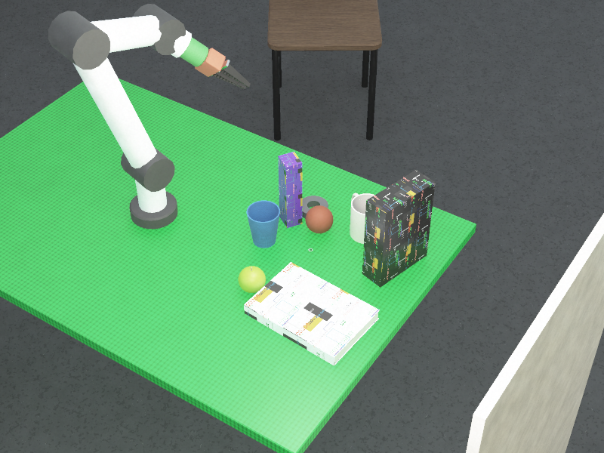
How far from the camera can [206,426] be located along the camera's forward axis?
9.779 feet

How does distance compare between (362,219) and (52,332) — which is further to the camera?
(52,332)

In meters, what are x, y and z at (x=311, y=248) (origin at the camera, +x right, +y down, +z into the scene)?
(0.022, 0.052, 2.292)

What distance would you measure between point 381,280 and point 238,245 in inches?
13.97

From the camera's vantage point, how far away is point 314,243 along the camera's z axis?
2313 mm

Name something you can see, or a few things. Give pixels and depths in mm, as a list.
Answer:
- cup [263,223]: 2232 mm
- box [397,227]: 2118 mm

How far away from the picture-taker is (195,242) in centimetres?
231.5

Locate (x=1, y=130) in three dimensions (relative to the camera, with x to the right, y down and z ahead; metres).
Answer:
(-1.255, -0.398, 4.087)

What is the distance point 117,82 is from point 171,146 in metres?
0.54

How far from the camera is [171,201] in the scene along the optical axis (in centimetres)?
237.3

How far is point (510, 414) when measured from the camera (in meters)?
1.65

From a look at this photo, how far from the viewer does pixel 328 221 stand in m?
2.30

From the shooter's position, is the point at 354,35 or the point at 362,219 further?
the point at 354,35

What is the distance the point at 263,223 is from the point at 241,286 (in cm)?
16.0

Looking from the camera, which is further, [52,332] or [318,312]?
[52,332]

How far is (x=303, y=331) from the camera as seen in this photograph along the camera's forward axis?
207.2cm

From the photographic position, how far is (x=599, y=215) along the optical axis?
145.28 inches

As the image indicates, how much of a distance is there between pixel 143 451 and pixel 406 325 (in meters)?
0.96
